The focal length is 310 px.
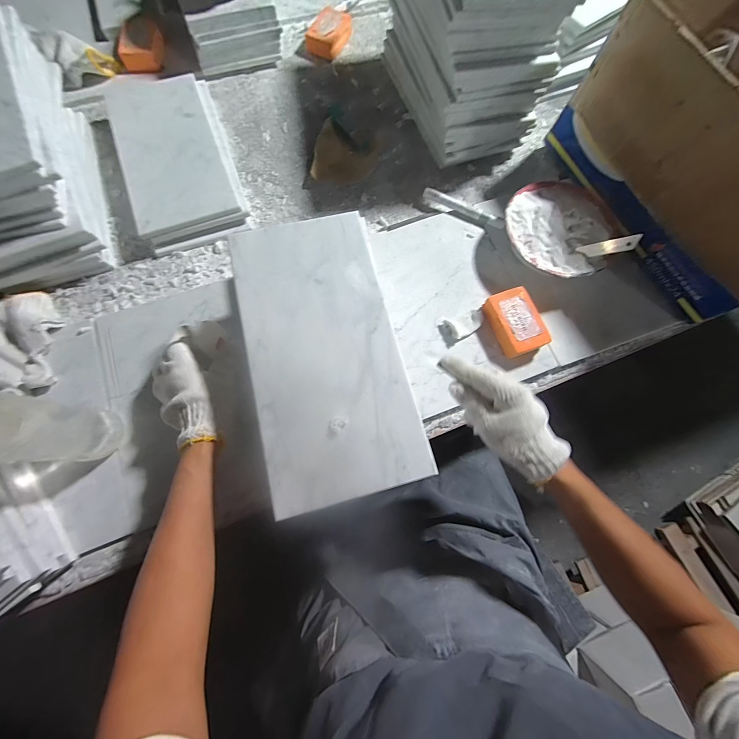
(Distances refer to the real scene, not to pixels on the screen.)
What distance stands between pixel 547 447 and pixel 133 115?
787 mm

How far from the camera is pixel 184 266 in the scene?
48.8 centimetres

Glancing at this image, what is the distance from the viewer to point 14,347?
1.404 ft

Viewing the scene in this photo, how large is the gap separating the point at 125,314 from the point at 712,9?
0.946 metres

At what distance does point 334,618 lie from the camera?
1.220ft

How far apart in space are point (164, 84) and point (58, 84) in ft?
0.493

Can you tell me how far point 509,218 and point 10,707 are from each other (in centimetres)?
181.2

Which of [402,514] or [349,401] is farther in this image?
[402,514]

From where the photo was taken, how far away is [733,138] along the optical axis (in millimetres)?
357

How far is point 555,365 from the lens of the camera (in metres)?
0.462

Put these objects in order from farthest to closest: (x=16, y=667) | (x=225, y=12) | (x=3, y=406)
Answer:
(x=16, y=667)
(x=225, y=12)
(x=3, y=406)

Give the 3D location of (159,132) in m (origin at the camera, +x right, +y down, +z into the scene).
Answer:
(-0.344, -0.388, 0.511)

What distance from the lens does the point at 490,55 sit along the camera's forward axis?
41.1 cm

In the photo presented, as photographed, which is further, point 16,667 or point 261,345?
point 16,667

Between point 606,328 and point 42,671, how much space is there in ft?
5.871

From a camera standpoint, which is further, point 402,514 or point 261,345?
point 402,514

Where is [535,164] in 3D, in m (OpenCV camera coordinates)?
(0.307, -0.378, 0.574)

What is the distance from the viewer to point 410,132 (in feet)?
1.918

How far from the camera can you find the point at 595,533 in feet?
1.027

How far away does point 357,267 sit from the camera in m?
0.343

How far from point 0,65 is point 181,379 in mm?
455

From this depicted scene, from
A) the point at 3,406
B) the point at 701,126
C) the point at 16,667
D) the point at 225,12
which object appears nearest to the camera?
the point at 3,406

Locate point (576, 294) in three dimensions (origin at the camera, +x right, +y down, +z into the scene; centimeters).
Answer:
(32.5, -11.7, 48.8)
